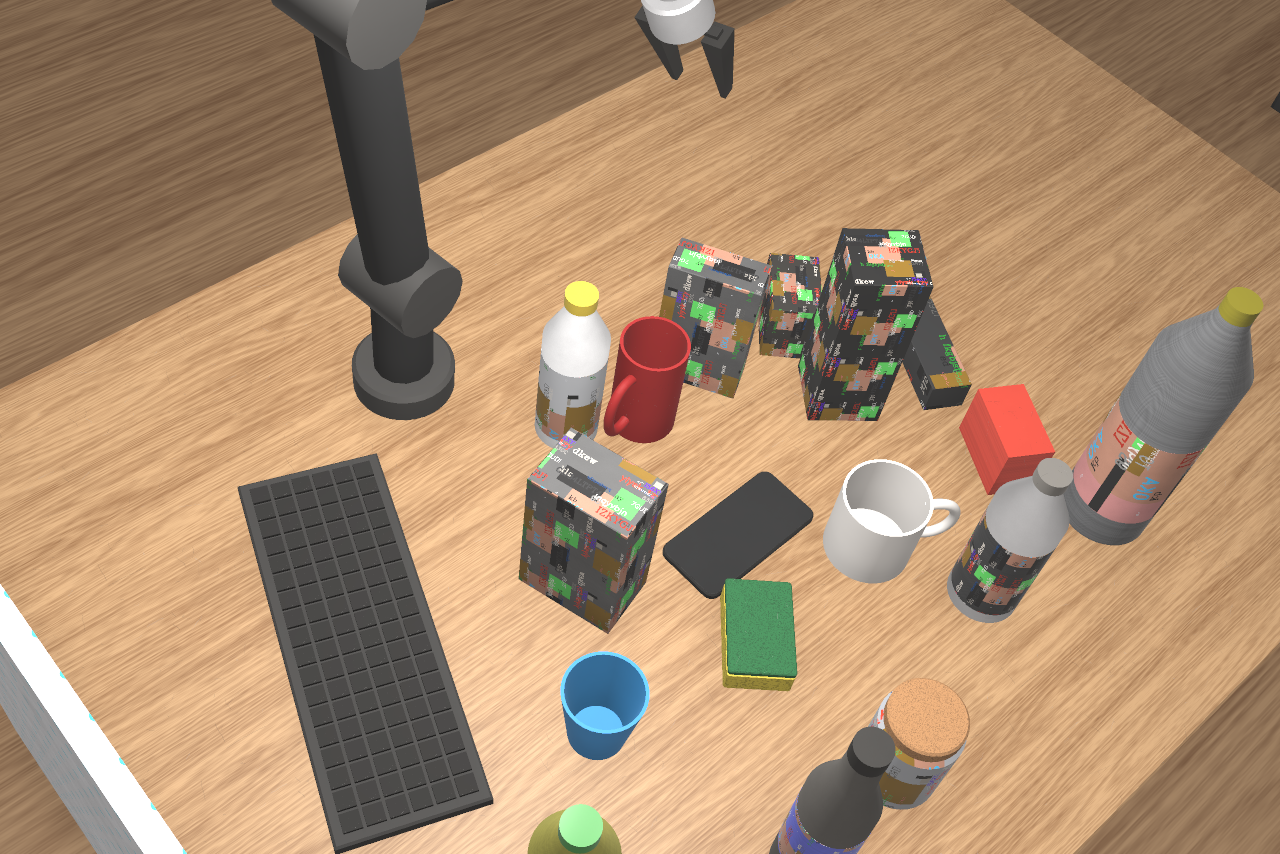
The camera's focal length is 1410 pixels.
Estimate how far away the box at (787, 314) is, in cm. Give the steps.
Physical size ≈ 10.5 cm
Edge pixels: (781, 356), (798, 255)
Size in pixels = √((798 − 781)² + (356 − 255)²) = 102 px
Depth = focal length × physical size / size in pixels = 1410 × 10.5 / 102 = 145.1 cm
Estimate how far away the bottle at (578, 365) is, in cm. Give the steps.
Physical size ≈ 6.0 cm
Edge pixels: (540, 361), (606, 368)
Size in pixels = √((606 − 540)² + (368 − 361)²) = 66 px
Depth = focal length × physical size / size in pixels = 1410 × 6.0 / 66 = 128.2 cm
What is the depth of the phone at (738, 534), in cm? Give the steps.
Physical size ≈ 7.0 cm
Edge pixels: (716, 506), (760, 562)
Size in pixels = √((760 − 716)² + (562 − 506)²) = 71 px
Depth = focal length × physical size / size in pixels = 1410 × 7.0 / 71 = 139.0 cm
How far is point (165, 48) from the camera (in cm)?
254.4
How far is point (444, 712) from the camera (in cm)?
117.7
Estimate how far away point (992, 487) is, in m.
1.382
